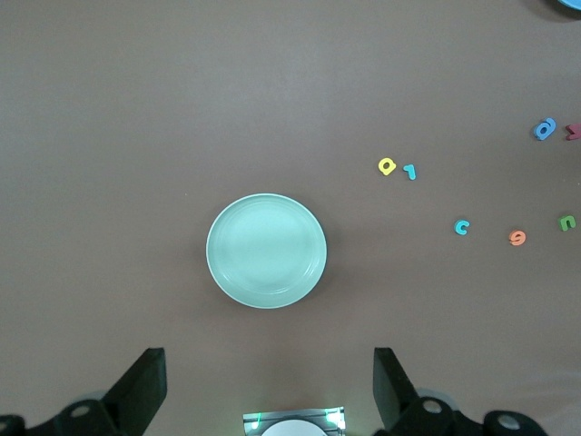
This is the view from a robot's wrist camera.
The gap from the gripper tips to the green plate @ (267, 245) is around 43.5 cm.
